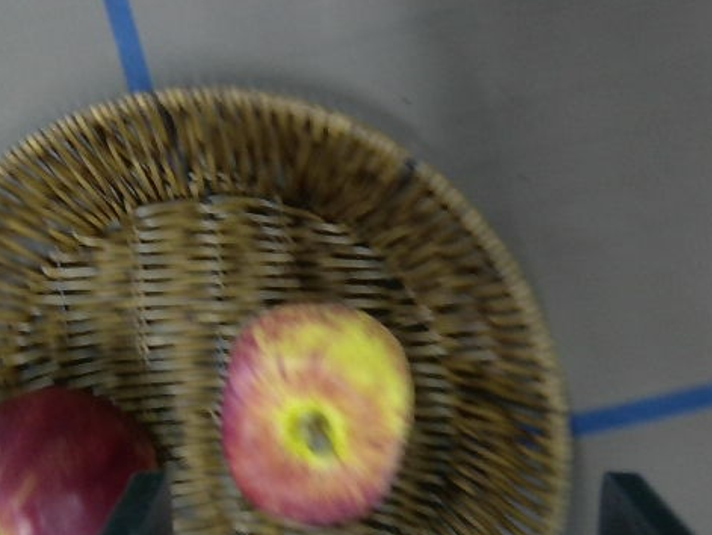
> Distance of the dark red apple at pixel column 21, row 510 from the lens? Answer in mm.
Approx. 242 millimeters.
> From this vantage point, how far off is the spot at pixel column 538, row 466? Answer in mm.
Approx. 278 millimeters.
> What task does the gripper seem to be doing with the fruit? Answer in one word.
Picking
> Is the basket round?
Yes, the basket has a round rim.
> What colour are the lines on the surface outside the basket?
Blue
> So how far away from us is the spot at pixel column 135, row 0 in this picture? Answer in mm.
Approx. 290 millimeters.
